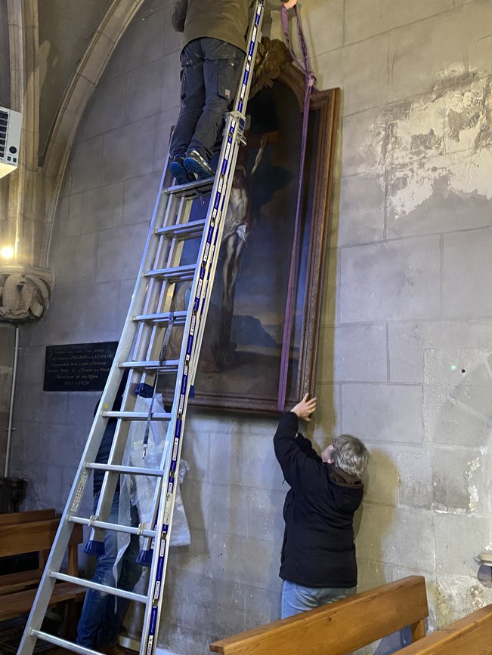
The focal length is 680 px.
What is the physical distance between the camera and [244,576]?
145 inches

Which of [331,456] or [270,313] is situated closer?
[331,456]

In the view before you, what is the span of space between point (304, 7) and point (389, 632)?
132 inches

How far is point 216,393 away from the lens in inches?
152

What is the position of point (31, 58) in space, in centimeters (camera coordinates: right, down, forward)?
(-160, -201, 498)

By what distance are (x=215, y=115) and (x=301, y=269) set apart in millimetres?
937

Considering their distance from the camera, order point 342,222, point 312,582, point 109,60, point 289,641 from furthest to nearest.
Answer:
point 109,60 → point 342,222 → point 312,582 → point 289,641

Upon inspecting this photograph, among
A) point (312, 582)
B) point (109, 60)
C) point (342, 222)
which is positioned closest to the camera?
point (312, 582)

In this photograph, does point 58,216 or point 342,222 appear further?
point 58,216

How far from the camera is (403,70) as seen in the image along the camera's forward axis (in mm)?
3502

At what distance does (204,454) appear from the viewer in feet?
13.0

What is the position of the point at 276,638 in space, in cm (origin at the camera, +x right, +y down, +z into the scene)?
(10, 101, 224)

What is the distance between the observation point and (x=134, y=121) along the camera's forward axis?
484 cm

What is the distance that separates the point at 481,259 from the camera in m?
3.10

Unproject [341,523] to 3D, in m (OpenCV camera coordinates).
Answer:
(0.43, 0.89, 3.13)

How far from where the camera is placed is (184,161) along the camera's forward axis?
340 cm

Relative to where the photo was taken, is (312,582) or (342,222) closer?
(312,582)

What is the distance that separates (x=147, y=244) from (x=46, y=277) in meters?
1.85

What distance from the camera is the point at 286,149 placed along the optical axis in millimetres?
3844

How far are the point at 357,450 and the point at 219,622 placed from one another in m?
1.39

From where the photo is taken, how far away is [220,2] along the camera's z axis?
371cm

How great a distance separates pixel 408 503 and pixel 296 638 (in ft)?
3.46

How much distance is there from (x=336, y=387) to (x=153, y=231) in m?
1.30
